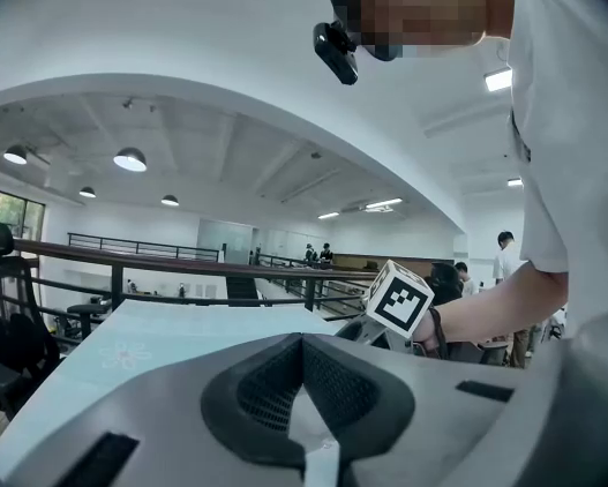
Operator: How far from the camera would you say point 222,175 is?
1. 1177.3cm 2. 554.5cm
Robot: 2
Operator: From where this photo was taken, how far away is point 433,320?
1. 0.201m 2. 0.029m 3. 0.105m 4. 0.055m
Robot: 1
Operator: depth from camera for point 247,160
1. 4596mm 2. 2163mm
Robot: 1
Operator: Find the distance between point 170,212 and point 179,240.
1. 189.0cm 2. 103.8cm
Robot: 2
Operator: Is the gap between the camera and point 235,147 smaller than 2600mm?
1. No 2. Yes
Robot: 1
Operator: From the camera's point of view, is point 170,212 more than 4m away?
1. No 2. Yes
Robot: 2
